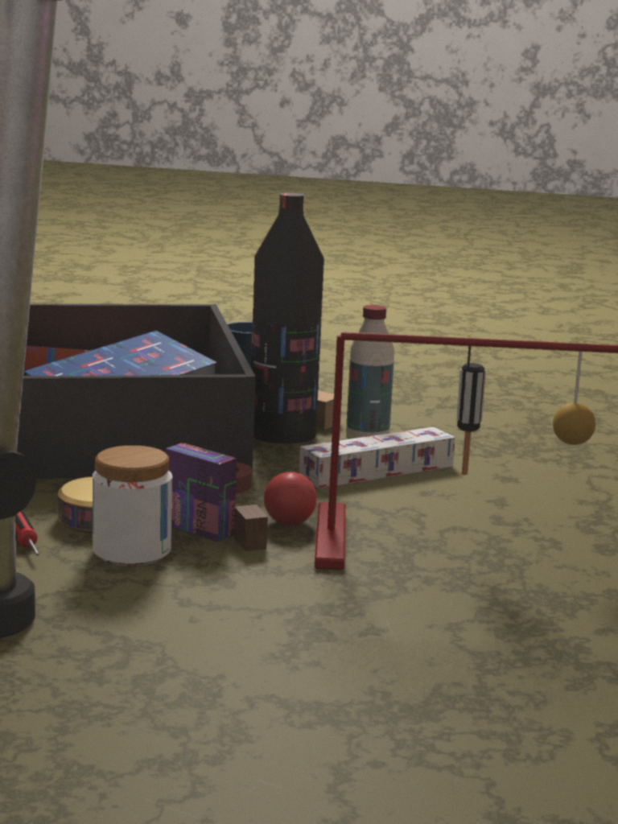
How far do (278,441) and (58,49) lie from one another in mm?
3321

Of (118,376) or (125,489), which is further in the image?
(118,376)

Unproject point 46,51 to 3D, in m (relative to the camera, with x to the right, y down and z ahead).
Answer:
(-0.207, -0.285, 1.037)

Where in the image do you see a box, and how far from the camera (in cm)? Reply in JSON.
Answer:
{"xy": [379, 456], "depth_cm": 155.2}

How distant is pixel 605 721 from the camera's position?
103.3cm

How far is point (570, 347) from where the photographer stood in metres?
1.30

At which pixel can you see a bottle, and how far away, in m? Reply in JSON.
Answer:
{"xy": [287, 327], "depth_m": 1.633}

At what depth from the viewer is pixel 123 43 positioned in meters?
4.56

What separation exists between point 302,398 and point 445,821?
834 millimetres

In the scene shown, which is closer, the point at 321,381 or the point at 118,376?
the point at 118,376

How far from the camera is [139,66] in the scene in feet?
14.99

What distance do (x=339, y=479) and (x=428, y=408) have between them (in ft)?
1.20

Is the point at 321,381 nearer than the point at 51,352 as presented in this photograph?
No

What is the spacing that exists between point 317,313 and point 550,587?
524 mm

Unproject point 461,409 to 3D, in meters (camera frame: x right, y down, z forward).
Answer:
(0.154, -0.002, 1.328)

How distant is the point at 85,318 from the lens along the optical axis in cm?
186.2

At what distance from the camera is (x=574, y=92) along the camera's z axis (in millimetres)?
4316

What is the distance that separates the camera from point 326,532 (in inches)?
53.51

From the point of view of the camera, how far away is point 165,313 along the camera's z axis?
6.172 ft
